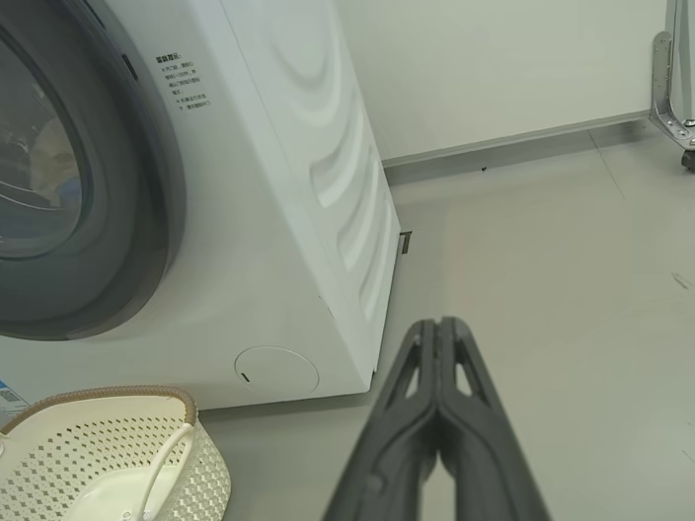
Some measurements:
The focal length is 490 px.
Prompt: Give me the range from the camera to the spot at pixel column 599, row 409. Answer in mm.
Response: Roughly 536 millimetres.

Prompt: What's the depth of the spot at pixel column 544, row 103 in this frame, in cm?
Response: Roughly 100.7 centimetres.

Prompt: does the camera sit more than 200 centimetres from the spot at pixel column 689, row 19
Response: No.

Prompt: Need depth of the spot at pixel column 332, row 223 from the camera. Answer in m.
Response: Roughly 0.605 metres.

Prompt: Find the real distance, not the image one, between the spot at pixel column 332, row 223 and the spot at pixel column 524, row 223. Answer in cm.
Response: Roughly 46.1 centimetres.

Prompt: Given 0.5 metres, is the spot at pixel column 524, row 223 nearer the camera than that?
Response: No.

